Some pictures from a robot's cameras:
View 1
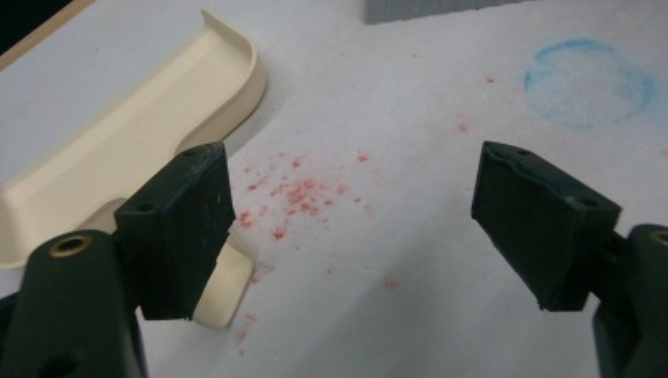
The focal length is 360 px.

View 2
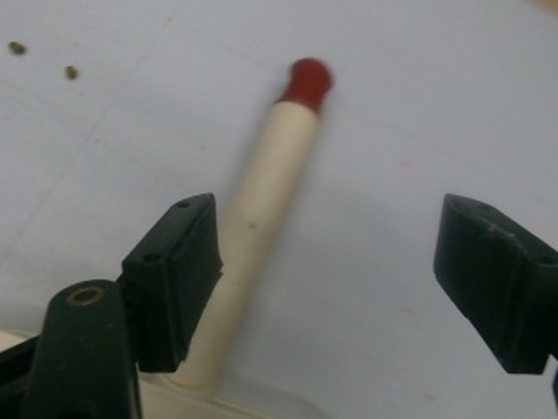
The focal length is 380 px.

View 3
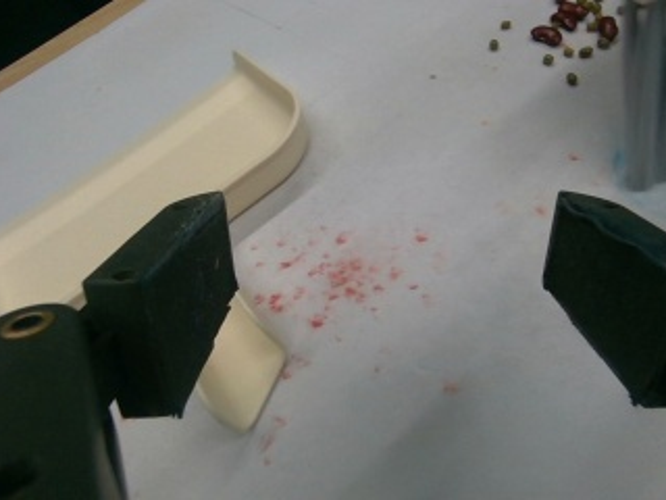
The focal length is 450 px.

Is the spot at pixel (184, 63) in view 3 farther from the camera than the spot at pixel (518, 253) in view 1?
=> yes
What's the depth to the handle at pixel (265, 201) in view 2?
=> 0.169 m
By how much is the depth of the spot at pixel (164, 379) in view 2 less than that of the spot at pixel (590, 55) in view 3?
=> 0.059 m
